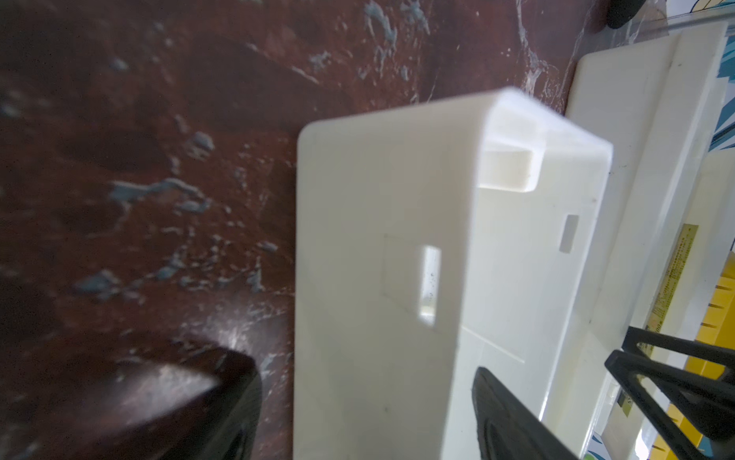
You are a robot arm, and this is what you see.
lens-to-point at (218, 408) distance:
2.9 in.
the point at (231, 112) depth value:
2.9 in.
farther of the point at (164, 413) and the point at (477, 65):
The point at (477, 65).
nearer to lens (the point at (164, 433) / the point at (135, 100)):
The point at (135, 100).
